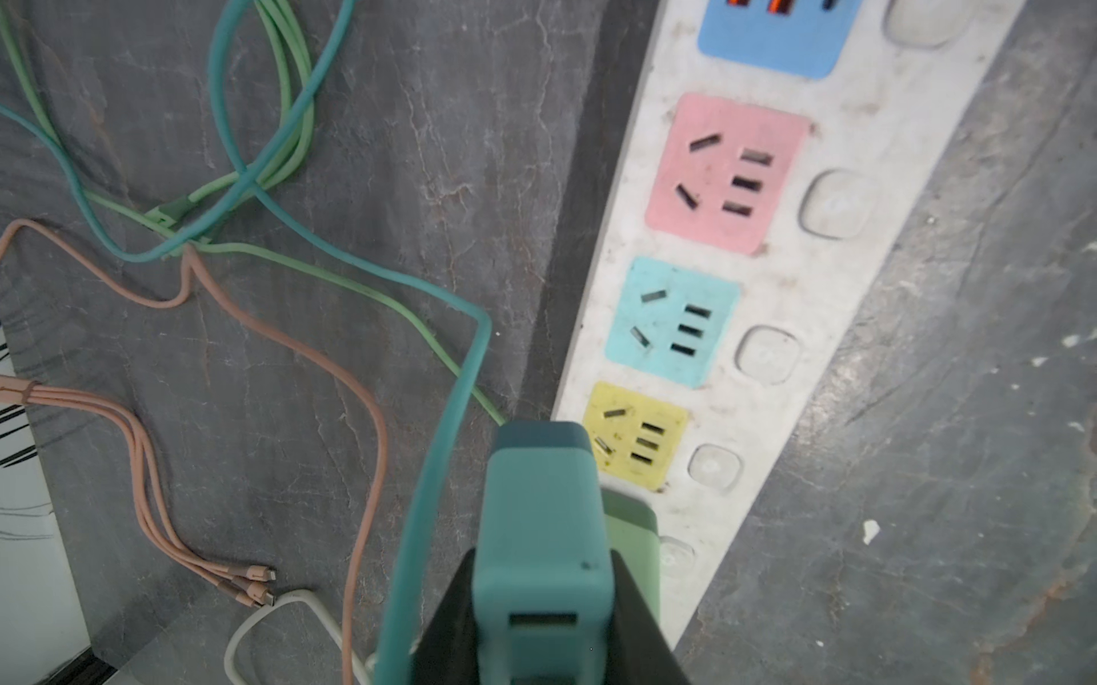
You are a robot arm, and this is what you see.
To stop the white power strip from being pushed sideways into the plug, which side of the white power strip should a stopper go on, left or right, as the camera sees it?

left

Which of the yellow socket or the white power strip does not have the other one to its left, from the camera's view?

the yellow socket

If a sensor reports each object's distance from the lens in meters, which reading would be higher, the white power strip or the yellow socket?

the yellow socket

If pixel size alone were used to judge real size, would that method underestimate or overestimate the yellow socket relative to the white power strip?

underestimate

